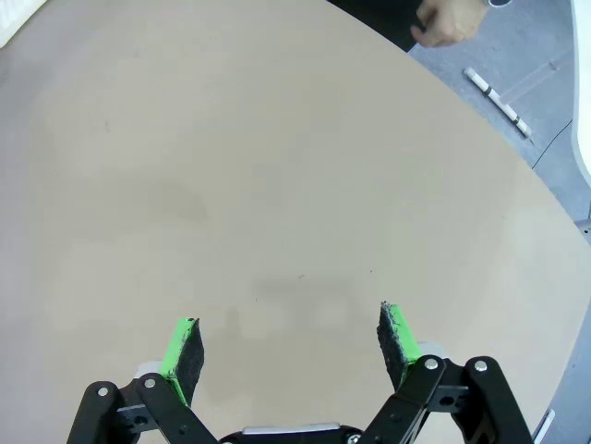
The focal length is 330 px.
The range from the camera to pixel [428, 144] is 11.7 in.
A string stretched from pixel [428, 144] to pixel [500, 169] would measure 3.8 in.
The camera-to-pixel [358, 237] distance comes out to 10.7 in.
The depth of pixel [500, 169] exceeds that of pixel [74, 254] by 3.2 in.
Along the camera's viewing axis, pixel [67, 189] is 9.3 in out.
